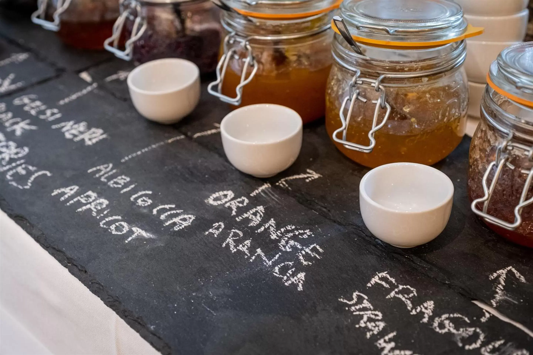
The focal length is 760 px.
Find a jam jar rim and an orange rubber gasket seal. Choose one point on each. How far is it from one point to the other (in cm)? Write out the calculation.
Jam jar rim: pixel (437, 60), depth ≈ 56.2 cm
Orange rubber gasket seal: pixel (415, 45), depth ≈ 54.8 cm
Gap in the image plane ≈ 2.1 cm
Depth gap = 56.2 - 54.8 = 1.4 cm
Straight-line distance = √(gap in the image plane² + depth gap²) = √(2.1² + 1.4²) = 2.5 cm
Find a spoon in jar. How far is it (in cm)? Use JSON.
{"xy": [346, 34], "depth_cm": 55.7}
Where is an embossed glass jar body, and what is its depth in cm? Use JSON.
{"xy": [406, 99], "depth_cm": 56.7}
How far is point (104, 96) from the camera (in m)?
0.75
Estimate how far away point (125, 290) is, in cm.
52.1
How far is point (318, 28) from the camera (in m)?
0.64
